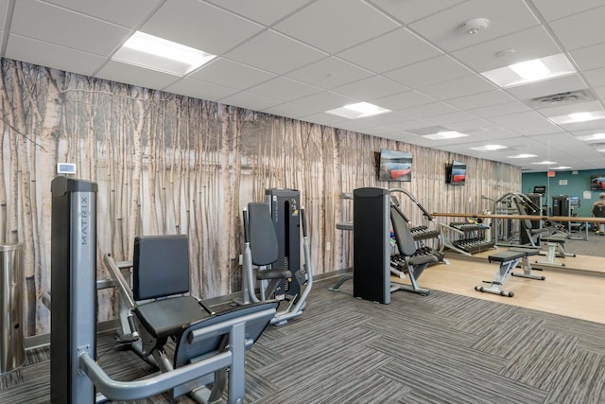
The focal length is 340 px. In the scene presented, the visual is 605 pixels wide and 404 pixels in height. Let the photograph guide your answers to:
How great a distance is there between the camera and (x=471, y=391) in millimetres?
2357

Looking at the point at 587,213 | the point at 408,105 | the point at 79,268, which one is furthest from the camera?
the point at 587,213

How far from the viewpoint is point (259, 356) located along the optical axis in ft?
9.51

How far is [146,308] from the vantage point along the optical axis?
253 cm

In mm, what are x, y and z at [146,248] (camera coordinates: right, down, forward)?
(-1258, 372, 2734)

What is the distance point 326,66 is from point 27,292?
3417mm

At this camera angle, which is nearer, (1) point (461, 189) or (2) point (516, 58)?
(2) point (516, 58)

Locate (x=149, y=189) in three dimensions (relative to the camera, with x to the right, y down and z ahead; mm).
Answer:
(-1693, -136, 3773)

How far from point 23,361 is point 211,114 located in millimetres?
3066

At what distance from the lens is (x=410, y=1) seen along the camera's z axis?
213 cm

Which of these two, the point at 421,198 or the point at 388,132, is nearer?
the point at 388,132

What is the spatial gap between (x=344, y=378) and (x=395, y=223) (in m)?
2.46

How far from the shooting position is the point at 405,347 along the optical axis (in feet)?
9.96

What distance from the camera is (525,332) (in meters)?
3.36

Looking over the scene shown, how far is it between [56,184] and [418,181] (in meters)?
7.03

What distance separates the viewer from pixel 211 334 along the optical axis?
5.06 ft

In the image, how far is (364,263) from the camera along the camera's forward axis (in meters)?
4.48

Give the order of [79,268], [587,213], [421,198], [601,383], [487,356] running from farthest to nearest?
[587,213] → [421,198] → [487,356] → [601,383] → [79,268]

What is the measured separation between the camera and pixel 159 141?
3.85 metres

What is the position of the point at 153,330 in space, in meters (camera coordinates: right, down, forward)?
(-0.98, 0.85, 2.24)

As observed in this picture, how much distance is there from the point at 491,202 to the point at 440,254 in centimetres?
507

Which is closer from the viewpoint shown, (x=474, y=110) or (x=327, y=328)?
(x=327, y=328)

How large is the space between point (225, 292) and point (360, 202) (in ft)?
6.99
